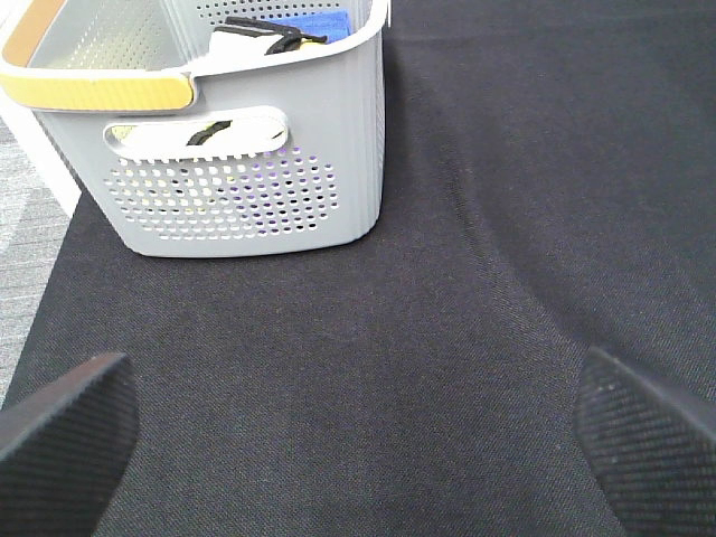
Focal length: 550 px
Straight-line distance, the perforated basket seen at (235, 169) to the point at (300, 427)? Tell me briefly.
Answer: About 16.8 cm.
Which is closer to the camera if you compare the perforated basket seen at (235, 169) and the point at (399, 260)? Tell me briefly.
Answer: Looks like the perforated basket seen at (235, 169).
How far does the point at (300, 427) lie from the point of view of this shot? Tell me briefly.
Answer: The depth is 34.4 cm.
